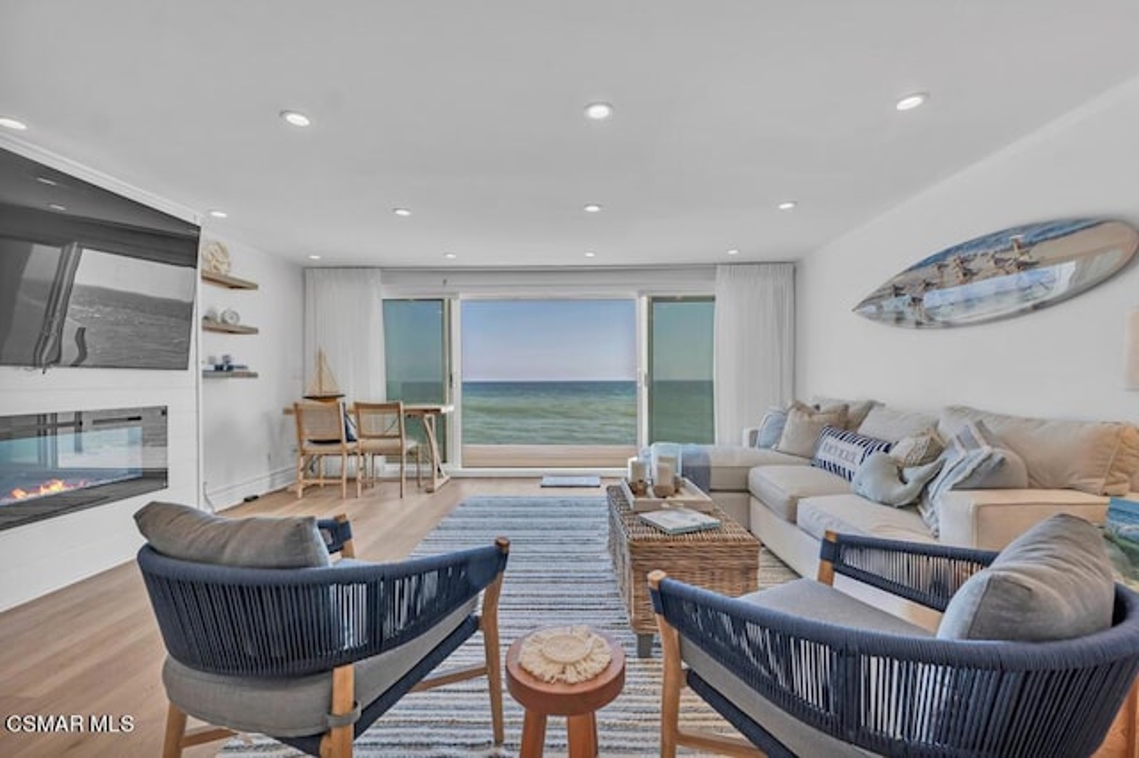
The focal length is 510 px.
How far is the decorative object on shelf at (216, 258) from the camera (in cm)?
408.6
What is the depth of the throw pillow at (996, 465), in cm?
196.9
